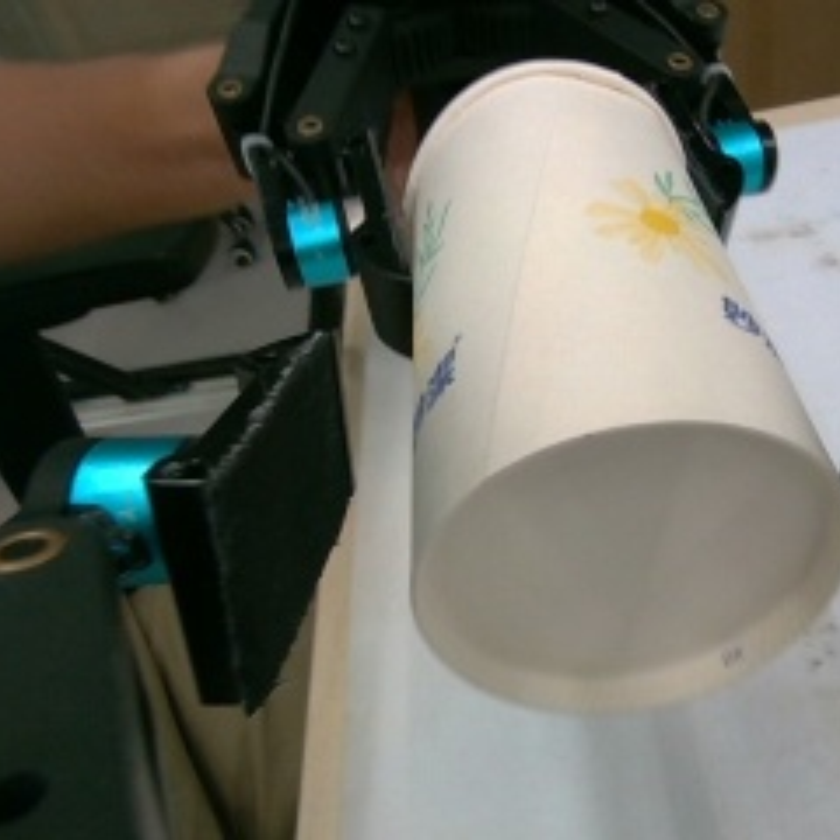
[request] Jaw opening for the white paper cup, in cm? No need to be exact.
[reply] 4 cm.
